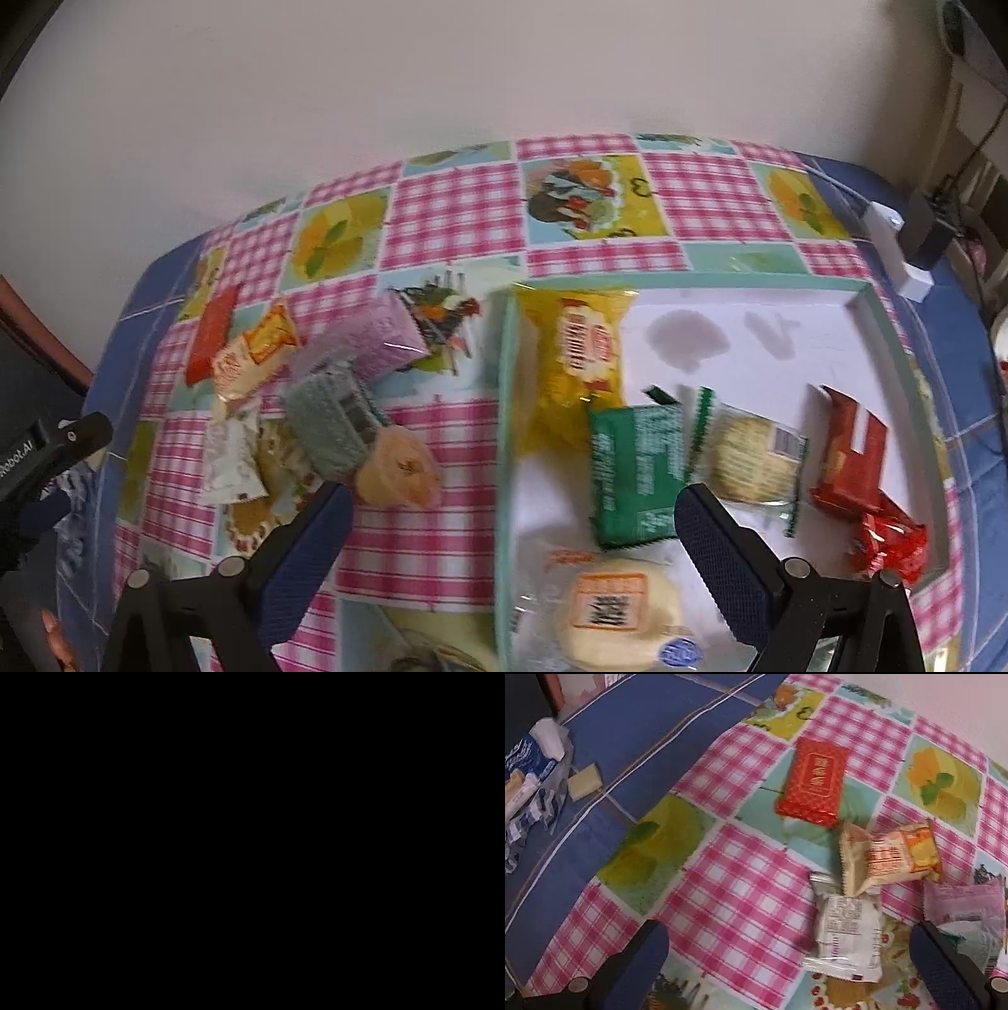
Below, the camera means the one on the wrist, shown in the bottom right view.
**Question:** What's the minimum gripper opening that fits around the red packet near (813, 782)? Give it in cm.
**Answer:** Around 5.6 cm.

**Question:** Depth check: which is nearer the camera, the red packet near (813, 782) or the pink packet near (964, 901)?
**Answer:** The pink packet.

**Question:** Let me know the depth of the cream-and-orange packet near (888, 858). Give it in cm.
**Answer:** Around 22.3 cm.

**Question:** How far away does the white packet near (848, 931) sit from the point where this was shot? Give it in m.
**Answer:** Around 0.209 m.

